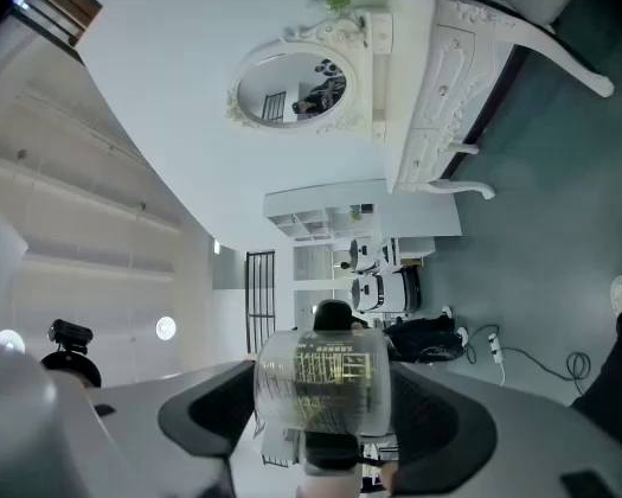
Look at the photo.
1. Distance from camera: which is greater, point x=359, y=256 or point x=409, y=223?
point x=359, y=256
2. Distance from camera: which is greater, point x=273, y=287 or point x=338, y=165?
point x=273, y=287
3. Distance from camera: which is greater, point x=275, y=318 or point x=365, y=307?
point x=275, y=318
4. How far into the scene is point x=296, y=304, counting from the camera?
about 3.83 metres
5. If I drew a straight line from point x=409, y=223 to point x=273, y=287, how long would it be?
about 3.31 metres
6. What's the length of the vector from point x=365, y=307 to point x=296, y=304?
about 1.72 metres
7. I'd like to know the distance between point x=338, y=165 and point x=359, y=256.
about 1.75 metres
